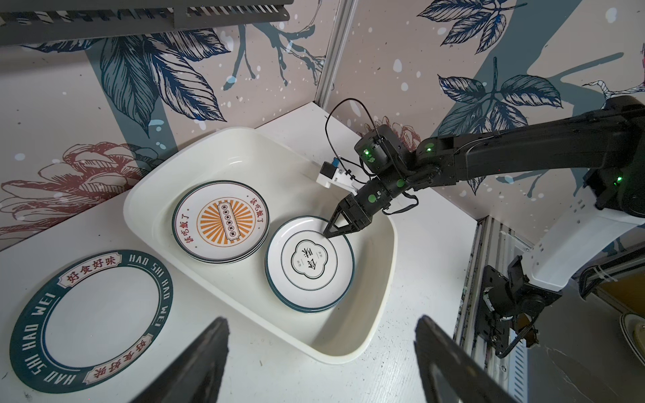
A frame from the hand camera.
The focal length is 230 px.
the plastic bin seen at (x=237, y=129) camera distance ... 21 in.
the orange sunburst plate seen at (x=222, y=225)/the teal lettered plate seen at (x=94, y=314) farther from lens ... The orange sunburst plate.
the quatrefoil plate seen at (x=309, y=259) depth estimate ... 19 in.
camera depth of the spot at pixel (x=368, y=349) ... 17 in.
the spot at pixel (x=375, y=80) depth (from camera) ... 30 in.
